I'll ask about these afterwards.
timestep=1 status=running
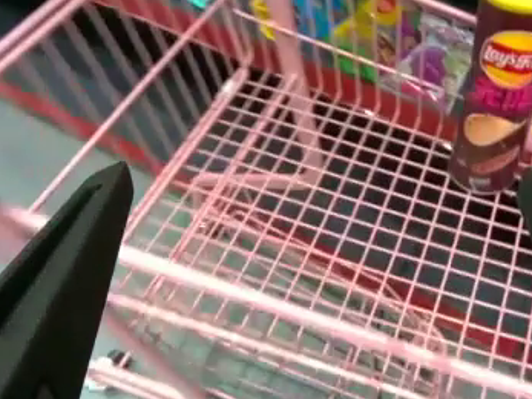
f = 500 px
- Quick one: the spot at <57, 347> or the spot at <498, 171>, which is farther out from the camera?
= spot at <498, 171>
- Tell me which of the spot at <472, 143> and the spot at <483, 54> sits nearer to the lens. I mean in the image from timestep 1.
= spot at <483, 54>
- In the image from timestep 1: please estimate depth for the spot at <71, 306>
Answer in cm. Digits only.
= 9.4
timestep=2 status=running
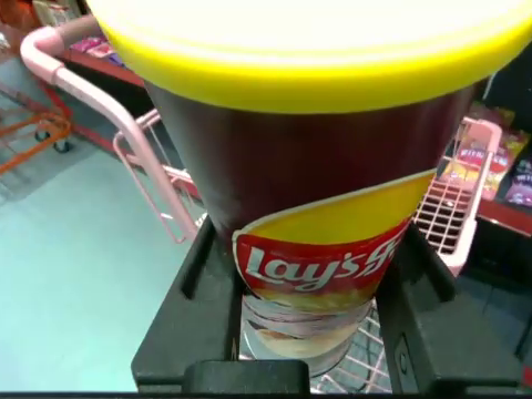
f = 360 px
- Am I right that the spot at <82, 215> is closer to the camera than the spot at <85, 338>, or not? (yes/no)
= no
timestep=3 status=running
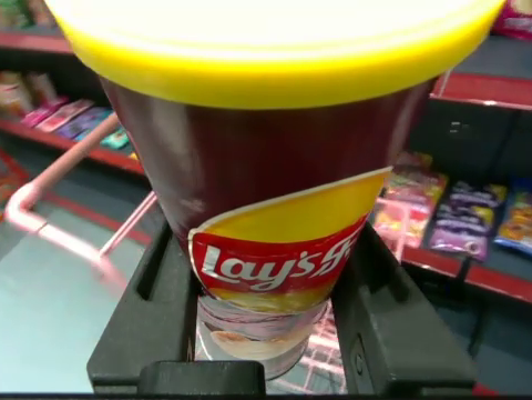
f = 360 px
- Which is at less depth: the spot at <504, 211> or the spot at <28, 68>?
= spot at <504, 211>
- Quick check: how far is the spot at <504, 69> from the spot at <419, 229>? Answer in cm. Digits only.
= 39.9
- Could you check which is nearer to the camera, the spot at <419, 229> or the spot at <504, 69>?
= spot at <504, 69>
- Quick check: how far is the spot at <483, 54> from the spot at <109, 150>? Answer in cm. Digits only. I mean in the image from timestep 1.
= 101.6
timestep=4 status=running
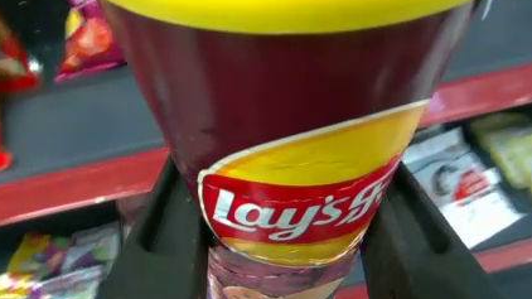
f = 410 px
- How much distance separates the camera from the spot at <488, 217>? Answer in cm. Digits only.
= 75.0
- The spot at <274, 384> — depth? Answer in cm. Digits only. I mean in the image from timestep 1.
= 91.9
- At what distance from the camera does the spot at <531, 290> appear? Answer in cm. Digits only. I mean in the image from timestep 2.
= 95.6
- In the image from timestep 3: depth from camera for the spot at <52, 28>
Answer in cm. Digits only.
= 106.1
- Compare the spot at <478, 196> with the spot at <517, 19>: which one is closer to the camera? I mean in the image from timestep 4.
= spot at <517, 19>
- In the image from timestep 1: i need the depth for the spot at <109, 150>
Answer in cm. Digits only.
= 123.6
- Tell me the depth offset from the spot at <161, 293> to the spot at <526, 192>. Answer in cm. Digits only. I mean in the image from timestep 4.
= 72.2
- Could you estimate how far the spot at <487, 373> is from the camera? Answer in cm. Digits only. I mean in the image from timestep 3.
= 101.3
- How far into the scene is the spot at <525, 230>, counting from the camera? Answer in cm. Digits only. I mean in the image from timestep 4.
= 74.2
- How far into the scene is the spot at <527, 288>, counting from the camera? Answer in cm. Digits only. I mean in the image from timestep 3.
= 76.6
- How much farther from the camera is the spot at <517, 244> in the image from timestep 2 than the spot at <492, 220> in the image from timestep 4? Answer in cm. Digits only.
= 24.0
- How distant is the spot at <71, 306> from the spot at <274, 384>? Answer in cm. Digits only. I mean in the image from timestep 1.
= 88.7
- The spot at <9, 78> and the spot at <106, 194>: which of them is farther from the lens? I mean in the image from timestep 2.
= spot at <9, 78>
